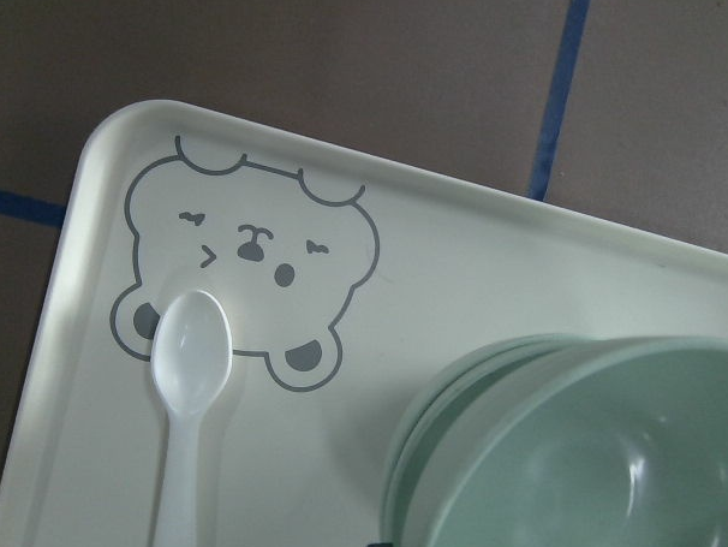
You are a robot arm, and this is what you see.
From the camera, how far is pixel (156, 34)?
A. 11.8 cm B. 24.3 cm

B

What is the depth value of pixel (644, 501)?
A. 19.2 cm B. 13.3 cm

A

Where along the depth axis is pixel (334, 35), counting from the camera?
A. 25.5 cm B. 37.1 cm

A

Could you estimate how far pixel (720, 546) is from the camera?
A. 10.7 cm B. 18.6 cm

B

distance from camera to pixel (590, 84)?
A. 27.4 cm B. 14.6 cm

A

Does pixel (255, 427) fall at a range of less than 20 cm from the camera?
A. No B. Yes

A

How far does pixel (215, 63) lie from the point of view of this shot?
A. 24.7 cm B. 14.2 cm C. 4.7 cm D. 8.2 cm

A

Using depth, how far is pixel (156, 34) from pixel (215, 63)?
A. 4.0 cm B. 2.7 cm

B

